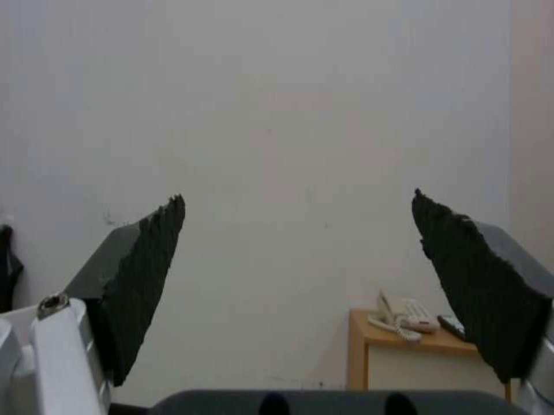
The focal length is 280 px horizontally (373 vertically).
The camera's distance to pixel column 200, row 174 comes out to 122.0 centimeters.
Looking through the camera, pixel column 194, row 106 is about 123.3 centimeters away.
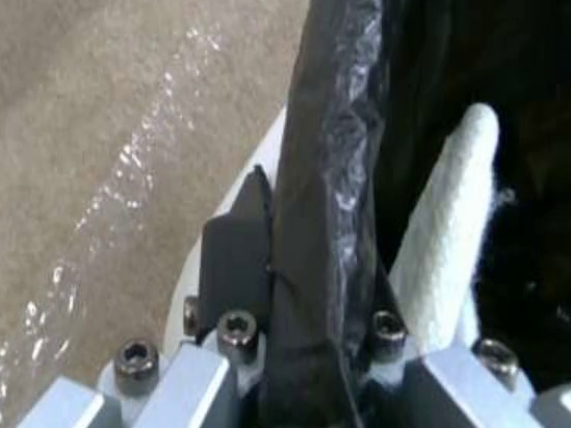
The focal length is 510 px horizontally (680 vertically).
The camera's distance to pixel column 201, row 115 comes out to 51.9 centimeters.
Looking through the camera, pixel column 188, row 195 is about 48.5 centimeters away.
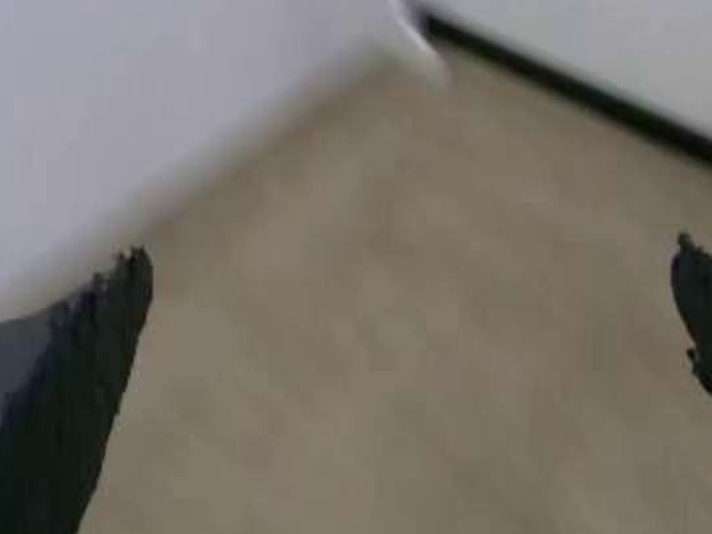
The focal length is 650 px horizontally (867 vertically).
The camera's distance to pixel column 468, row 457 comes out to 78.5 centimeters.
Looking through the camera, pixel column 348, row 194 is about 108.5 centimeters away.
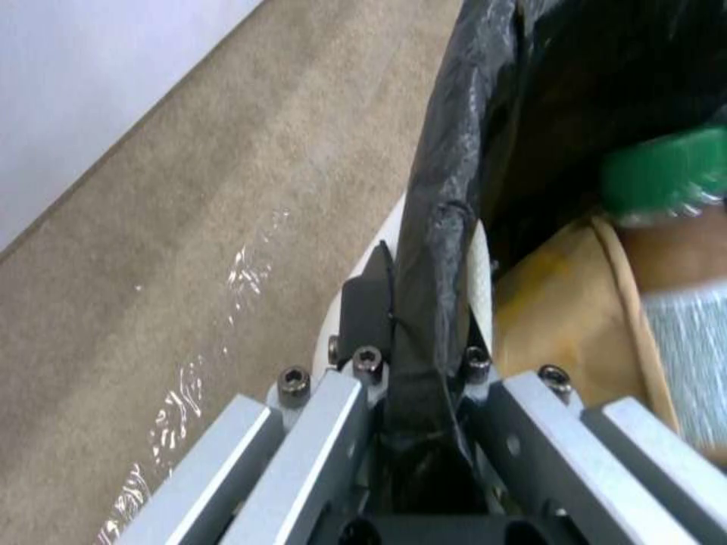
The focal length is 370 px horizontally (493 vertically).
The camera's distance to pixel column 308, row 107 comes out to 65.7 centimeters.
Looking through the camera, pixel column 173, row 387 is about 42.7 centimeters away.
